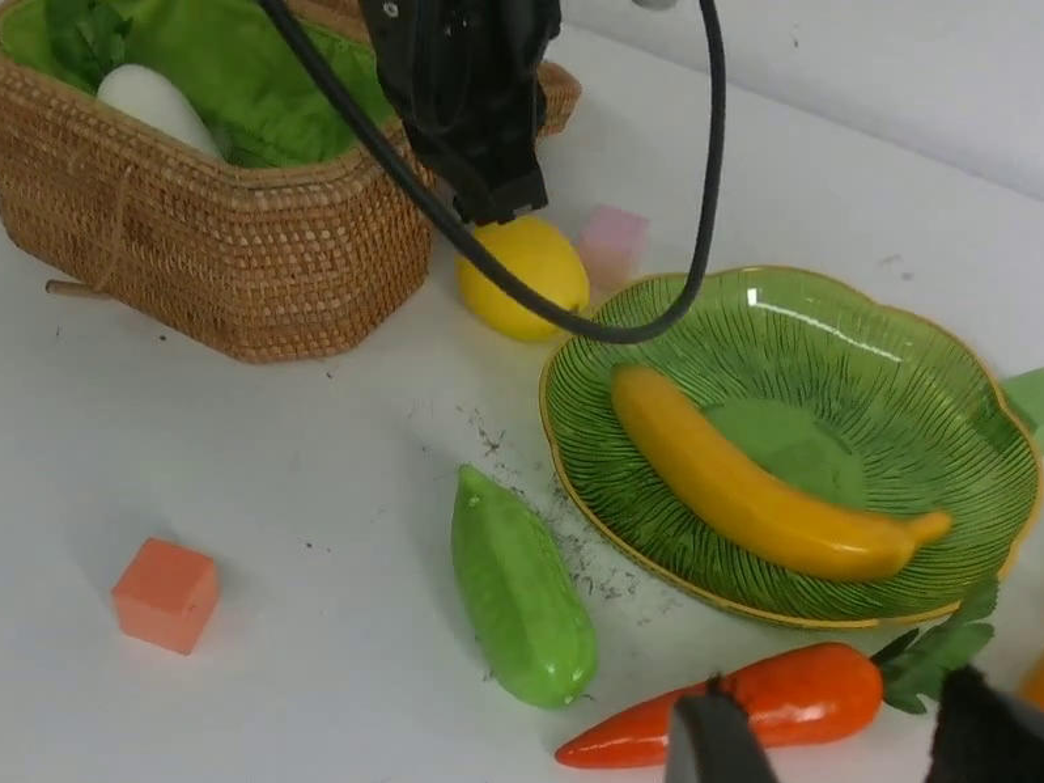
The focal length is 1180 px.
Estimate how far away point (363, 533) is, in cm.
61.3
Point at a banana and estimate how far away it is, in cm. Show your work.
Pixel: (840, 545)
Edges: (621, 421), (909, 562)
Size in the image = √((909 - 621)² + (562 - 421)²) = 321 px
Real size ≈ 15.5 cm
Depth = focal length · real size / size in the image = 1180 · 15.5 / 321 = 57.0 cm
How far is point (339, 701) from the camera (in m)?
0.55
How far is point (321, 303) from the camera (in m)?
0.65
